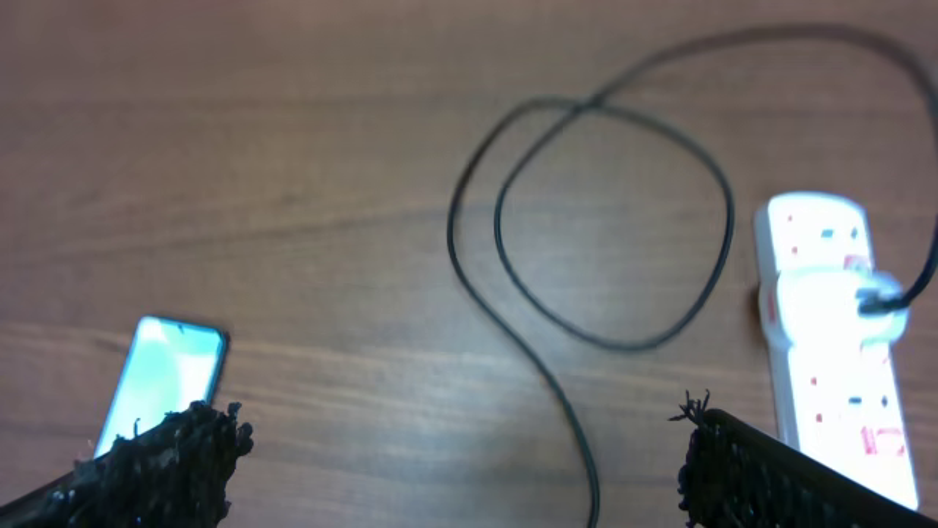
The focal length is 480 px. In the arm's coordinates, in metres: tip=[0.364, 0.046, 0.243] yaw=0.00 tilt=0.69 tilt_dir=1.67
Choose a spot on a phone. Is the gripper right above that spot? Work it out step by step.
Phone: pixel (178, 349)
Where the gripper would land: (495, 399)
Offset right in the picture: about -0.241 m
Offset up in the picture: about 0.033 m
Picture right, in the arm's axes = (cos(yaw), sin(yaw)) = (cos(0.00), sin(0.00)) = (1.000, 0.000)
Picture up, in the arm's axes = (-sin(yaw), cos(yaw)) = (0.000, 1.000)
Move = offset right * picture right + offset up * picture up = -0.241 * (1.000, 0.000) + 0.033 * (0.000, 1.000) = (-0.241, 0.033) m
Goal = tip + move = (0.364, 0.046) + (-0.241, 0.033) = (0.123, 0.079) m
Distance to move = sqrt((-0.241)^2 + 0.033^2) = 0.243 m
Lined up (within 0.02 m)? 0.243 >= 0.02, so no
